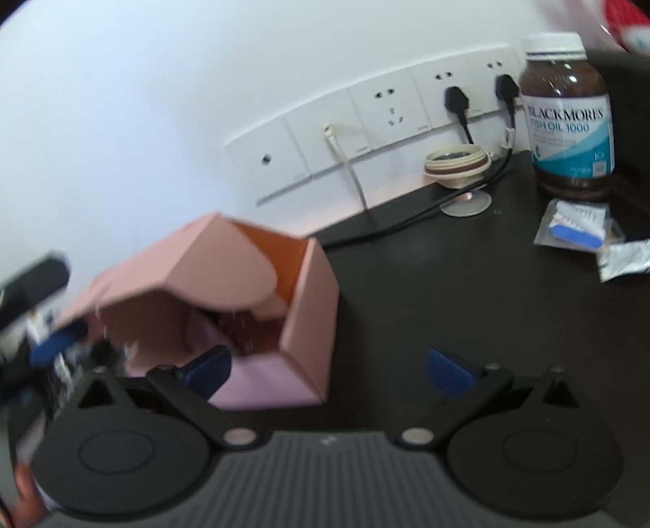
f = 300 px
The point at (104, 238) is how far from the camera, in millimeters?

The depth is 400 mm.

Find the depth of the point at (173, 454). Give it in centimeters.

Looks like 4.6 cm.

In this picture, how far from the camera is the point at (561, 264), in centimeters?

I'd estimate 17.8 cm.

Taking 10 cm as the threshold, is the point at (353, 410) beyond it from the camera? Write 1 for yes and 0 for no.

1

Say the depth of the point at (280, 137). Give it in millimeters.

340 mm or so.

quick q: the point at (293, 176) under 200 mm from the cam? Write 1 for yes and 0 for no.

0

